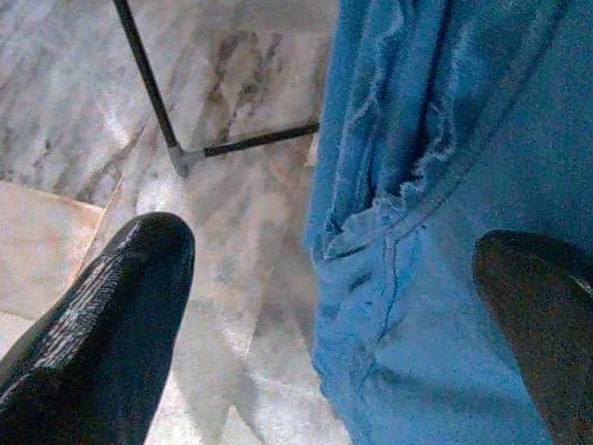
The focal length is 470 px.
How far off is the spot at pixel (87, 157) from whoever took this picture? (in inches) 30.5 inches
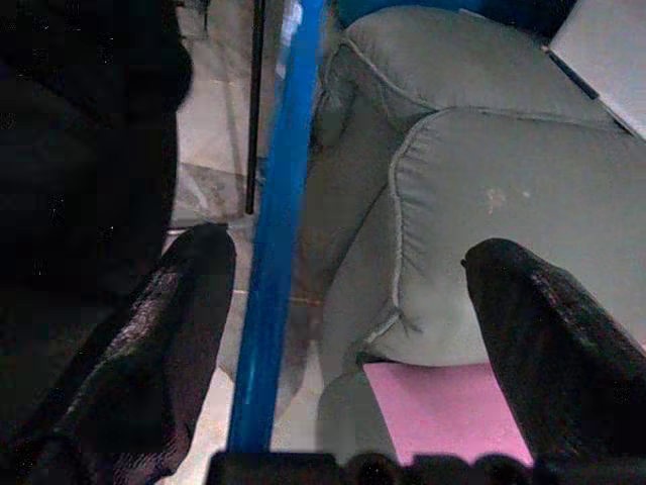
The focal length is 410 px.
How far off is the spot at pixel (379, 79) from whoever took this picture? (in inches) 16.3 inches
